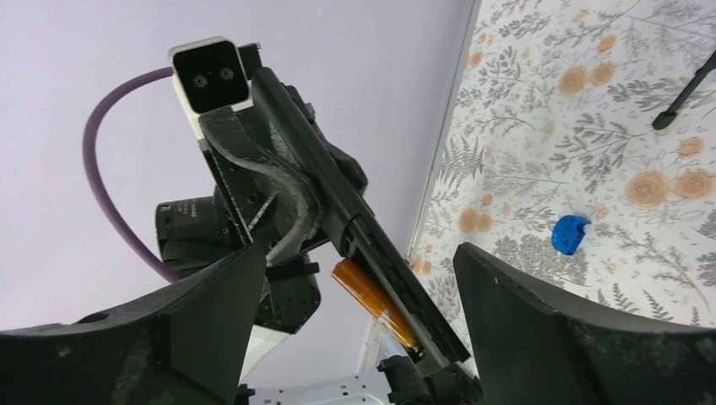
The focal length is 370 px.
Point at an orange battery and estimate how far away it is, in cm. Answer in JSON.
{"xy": [349, 274], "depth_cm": 14.4}
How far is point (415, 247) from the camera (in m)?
0.783
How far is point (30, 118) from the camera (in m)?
0.546
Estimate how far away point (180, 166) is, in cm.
64.3
